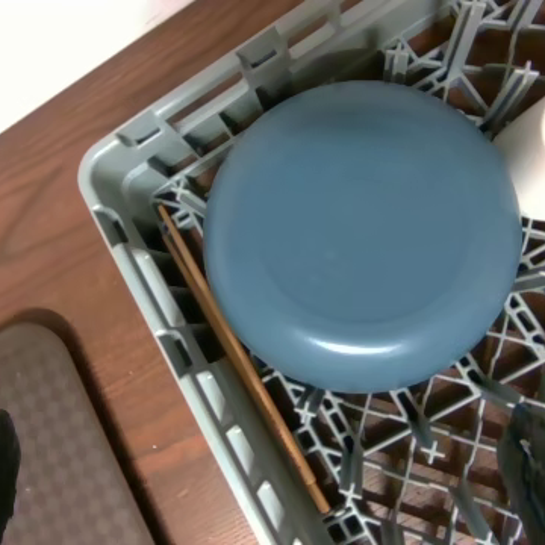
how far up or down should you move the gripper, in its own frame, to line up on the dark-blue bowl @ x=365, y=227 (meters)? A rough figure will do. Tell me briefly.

It's 0.02 meters down in the gripper's frame.

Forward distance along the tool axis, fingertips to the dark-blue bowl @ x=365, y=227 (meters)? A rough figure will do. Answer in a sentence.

The fingertips would come level with the dark-blue bowl @ x=365, y=227 after a forward move of 0.19 meters.

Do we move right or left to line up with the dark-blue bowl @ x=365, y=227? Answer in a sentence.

The lateral correction needed for the dark-blue bowl @ x=365, y=227 is to the right.

